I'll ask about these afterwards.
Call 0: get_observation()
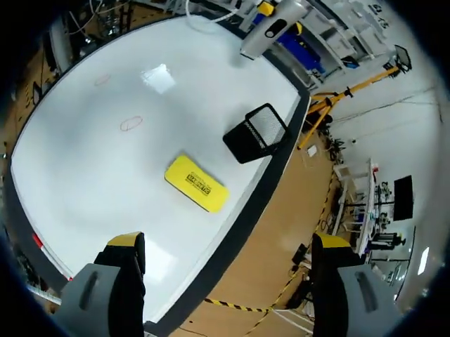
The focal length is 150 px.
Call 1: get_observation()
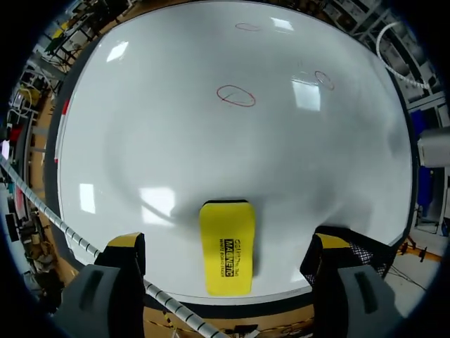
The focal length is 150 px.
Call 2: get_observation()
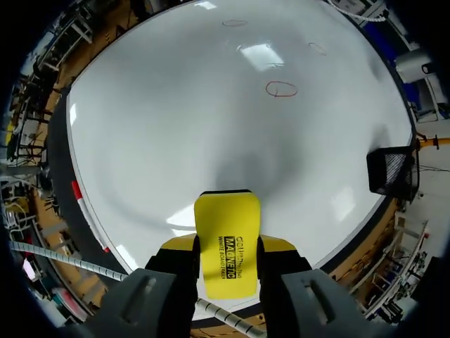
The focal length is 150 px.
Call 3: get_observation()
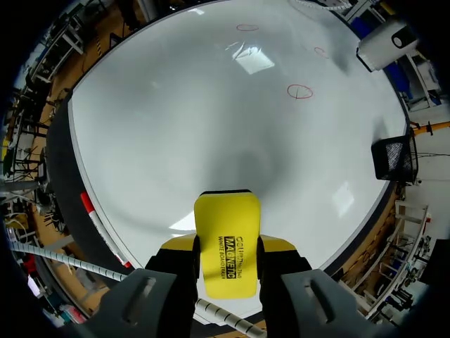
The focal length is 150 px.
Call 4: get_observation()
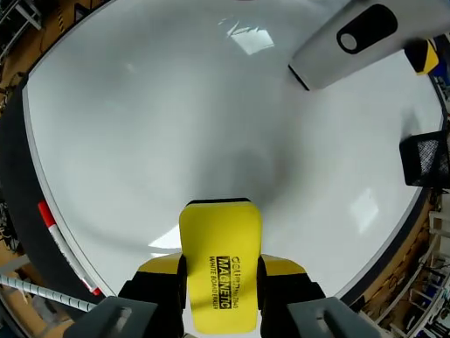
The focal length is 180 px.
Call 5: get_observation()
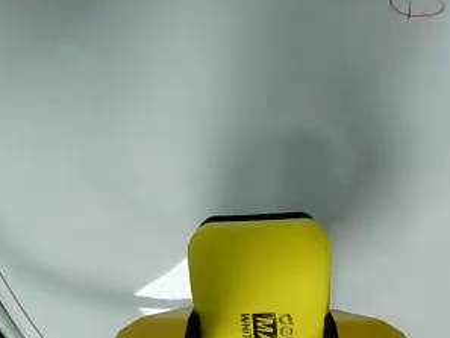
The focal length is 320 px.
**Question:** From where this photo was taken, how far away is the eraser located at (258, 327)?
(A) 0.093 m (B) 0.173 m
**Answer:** A

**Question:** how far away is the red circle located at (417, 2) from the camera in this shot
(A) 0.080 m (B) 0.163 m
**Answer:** B

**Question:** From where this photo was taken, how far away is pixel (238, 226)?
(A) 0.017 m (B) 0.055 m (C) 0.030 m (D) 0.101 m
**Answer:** D

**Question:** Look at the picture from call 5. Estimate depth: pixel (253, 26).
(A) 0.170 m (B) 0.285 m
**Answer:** A

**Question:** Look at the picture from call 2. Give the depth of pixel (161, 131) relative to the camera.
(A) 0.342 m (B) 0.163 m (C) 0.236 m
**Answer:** B

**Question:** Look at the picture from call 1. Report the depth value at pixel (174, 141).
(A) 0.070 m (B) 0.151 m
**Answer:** B

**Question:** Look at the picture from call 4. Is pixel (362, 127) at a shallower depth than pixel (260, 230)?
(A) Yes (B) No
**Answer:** B

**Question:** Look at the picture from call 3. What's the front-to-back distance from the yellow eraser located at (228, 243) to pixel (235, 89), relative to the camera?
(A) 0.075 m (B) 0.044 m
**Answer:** A

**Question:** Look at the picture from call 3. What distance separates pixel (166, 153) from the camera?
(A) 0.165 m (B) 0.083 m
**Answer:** A

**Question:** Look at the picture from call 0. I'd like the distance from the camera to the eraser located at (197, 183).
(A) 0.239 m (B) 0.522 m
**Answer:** A

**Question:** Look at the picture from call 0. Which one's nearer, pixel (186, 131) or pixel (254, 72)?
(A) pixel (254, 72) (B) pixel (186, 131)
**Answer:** B

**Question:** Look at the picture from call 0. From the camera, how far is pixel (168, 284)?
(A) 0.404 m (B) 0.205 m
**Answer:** B

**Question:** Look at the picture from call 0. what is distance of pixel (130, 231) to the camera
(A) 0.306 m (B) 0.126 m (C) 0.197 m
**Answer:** C

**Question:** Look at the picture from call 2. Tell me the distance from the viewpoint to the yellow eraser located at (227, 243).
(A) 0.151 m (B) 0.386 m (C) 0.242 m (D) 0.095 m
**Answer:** D

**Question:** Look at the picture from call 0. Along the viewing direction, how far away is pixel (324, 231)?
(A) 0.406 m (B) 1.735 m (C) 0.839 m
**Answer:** B

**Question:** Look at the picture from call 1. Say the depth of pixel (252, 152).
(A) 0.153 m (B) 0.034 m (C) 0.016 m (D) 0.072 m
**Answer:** A

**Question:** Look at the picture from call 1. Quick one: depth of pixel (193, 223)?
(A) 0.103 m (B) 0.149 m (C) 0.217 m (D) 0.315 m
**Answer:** B

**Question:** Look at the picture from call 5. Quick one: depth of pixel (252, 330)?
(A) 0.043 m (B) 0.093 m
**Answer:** B

